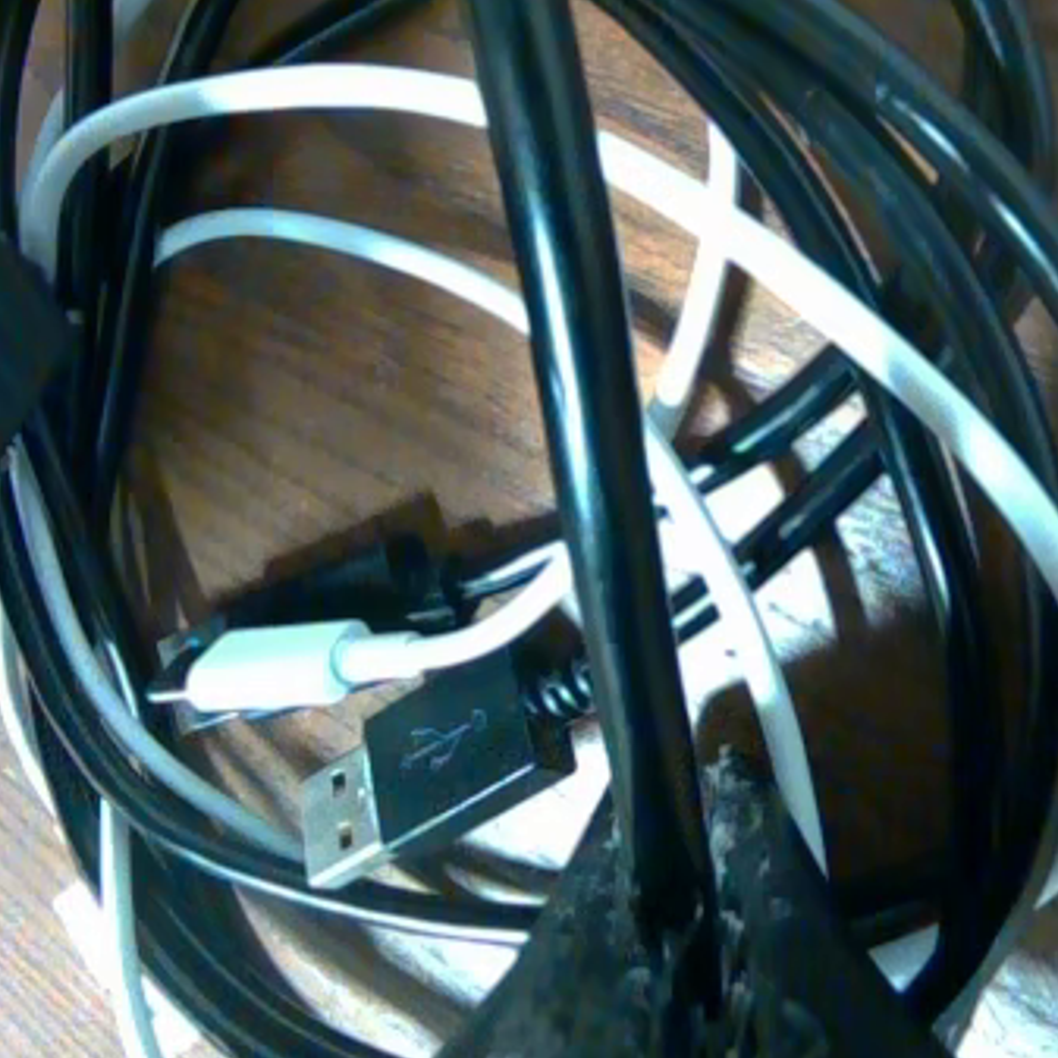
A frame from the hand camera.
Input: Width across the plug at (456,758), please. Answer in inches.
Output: About 0.6 in, judging by the image.
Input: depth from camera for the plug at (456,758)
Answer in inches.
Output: The depth is 4.2 in.
